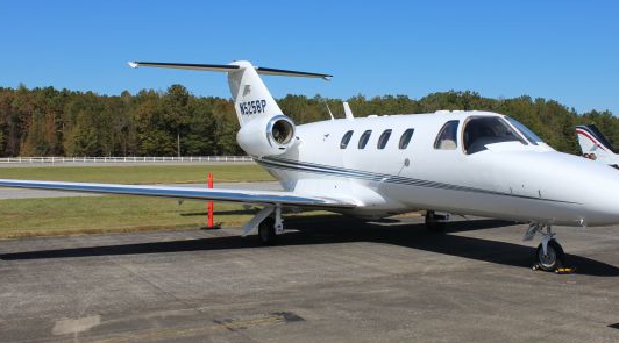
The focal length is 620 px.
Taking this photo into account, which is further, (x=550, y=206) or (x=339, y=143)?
(x=339, y=143)

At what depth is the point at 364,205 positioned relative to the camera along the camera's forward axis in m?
12.2

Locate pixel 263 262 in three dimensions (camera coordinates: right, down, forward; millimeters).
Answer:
(-772, 1527, 10418)

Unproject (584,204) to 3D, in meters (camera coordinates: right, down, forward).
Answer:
(3.62, 0.43, 8.05)

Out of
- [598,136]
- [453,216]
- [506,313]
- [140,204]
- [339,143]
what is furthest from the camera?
[598,136]

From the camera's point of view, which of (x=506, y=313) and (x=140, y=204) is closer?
(x=506, y=313)

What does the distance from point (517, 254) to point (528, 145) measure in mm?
2270

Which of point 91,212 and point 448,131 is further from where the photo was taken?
point 91,212

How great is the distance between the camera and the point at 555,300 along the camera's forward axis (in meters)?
7.23

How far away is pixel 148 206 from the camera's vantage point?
20.8 m

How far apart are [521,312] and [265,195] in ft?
20.4

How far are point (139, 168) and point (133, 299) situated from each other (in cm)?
5740

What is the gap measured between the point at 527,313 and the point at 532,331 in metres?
0.76

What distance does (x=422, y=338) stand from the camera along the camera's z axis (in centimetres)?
573

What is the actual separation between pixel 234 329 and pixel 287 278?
2.84 metres

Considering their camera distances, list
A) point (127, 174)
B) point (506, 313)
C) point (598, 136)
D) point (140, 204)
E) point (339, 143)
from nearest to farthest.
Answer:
point (506, 313), point (339, 143), point (140, 204), point (598, 136), point (127, 174)

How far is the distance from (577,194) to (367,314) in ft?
11.5

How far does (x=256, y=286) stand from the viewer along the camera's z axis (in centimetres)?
830

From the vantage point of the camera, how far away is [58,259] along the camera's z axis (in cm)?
1056

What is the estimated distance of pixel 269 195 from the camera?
12.0 metres

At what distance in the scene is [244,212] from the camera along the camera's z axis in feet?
63.4

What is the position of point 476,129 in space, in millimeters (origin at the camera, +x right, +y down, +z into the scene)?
(2734, -686, 10062)

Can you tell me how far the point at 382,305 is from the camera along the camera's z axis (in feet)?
23.3
